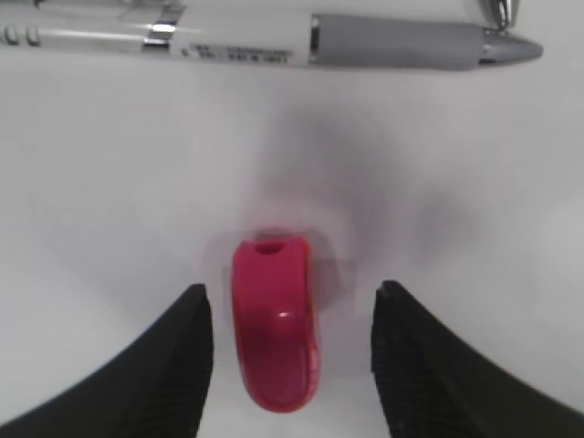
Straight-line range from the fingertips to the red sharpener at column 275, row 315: 1.6 centimetres.
